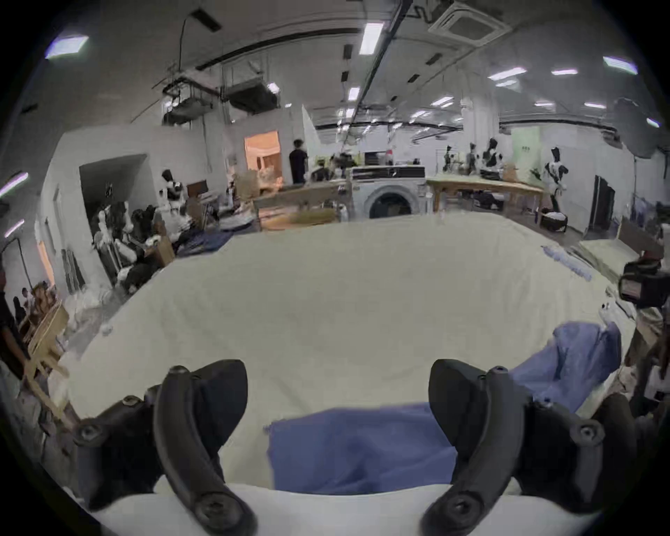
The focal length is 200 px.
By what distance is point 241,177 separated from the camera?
1.348 meters

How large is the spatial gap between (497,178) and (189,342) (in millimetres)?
2769

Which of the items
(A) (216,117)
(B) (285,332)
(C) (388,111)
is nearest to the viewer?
(B) (285,332)

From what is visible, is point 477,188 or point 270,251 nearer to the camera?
point 270,251

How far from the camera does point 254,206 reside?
153.2 centimetres

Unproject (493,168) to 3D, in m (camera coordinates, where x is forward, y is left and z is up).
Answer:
(2.863, -3.239, 2.045)

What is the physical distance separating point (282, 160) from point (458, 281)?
6.352 m

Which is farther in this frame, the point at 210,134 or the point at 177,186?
the point at 210,134

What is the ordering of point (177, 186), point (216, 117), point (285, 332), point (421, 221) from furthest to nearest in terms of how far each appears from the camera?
point (216, 117), point (177, 186), point (421, 221), point (285, 332)

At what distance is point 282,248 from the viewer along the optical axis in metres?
0.787

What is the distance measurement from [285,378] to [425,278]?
16.01 inches

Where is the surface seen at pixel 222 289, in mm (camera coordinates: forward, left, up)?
(539, 342, -62)

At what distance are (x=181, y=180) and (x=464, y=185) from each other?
18.790ft

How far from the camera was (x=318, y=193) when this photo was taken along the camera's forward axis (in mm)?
1481

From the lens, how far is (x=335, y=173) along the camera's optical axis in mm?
2564

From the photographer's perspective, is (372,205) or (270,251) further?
(372,205)

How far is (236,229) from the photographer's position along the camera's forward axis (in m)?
3.487

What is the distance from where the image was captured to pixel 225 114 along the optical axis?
416.9 centimetres

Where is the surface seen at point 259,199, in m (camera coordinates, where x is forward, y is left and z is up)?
(1.435, 0.599, 0.550)

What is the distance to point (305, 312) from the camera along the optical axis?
1.382ft

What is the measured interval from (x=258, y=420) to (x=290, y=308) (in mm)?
256

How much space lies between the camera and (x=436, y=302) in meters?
0.401

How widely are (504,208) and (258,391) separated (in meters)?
4.808
